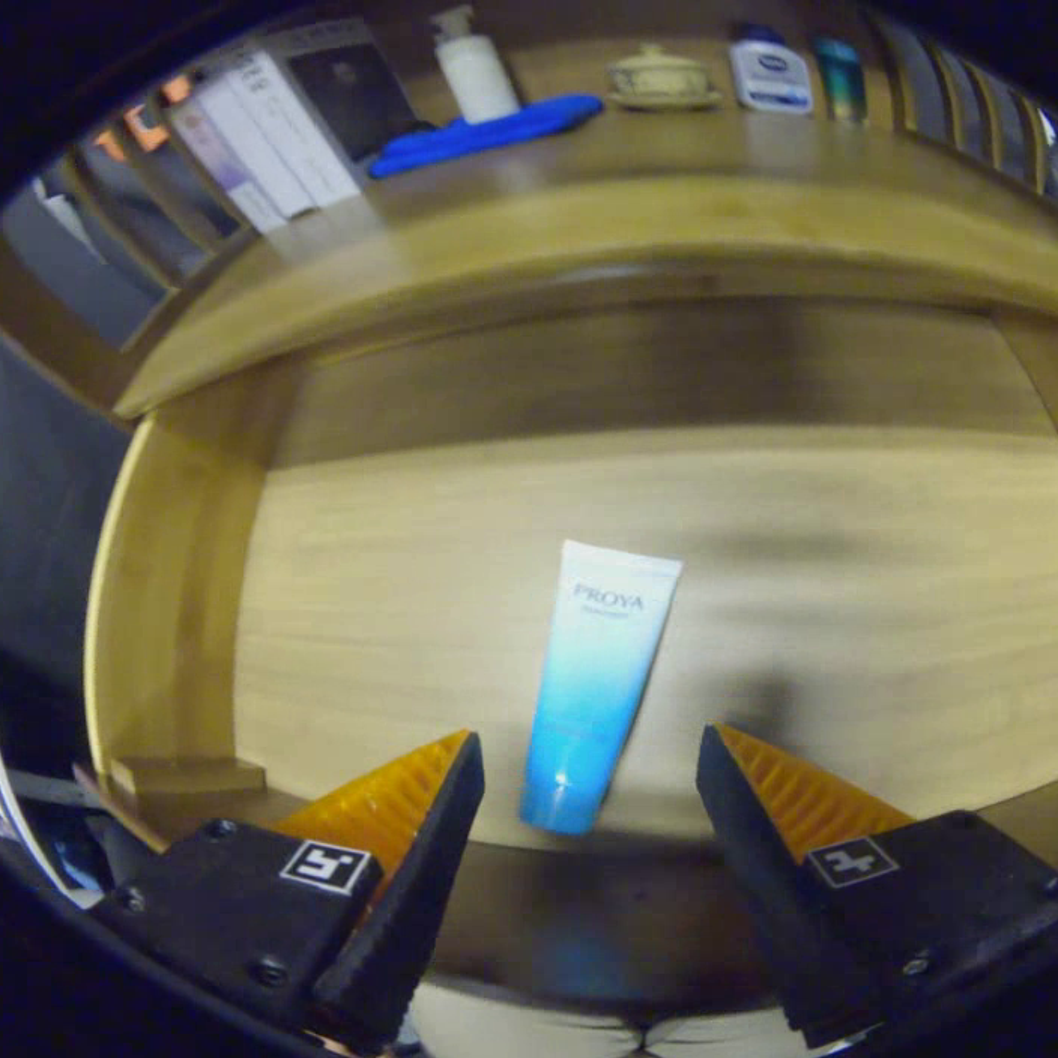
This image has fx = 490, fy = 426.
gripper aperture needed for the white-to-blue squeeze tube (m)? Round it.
approx. 0.04 m

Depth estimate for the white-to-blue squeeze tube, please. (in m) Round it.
approx. 0.19 m

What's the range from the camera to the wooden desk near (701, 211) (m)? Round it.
approx. 0.11 m

